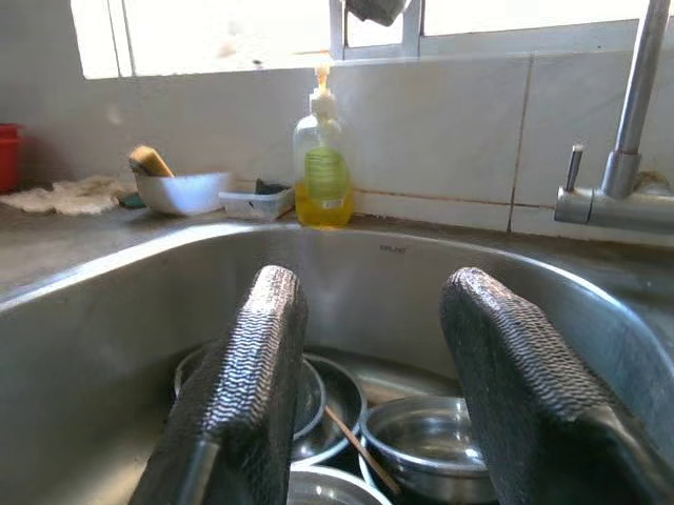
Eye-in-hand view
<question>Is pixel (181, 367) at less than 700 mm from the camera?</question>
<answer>Yes.</answer>
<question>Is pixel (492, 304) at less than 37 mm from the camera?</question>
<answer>No.</answer>
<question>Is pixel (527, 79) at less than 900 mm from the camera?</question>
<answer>Yes.</answer>
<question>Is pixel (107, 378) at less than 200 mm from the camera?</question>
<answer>No.</answer>
